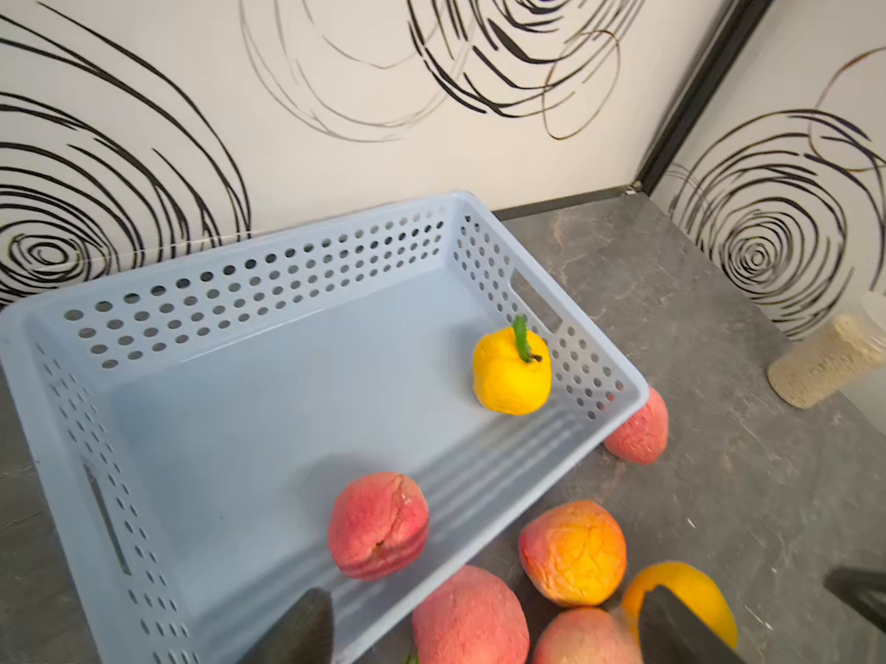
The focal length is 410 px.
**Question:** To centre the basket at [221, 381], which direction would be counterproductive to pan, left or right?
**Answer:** right

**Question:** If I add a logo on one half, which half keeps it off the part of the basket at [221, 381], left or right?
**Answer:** right

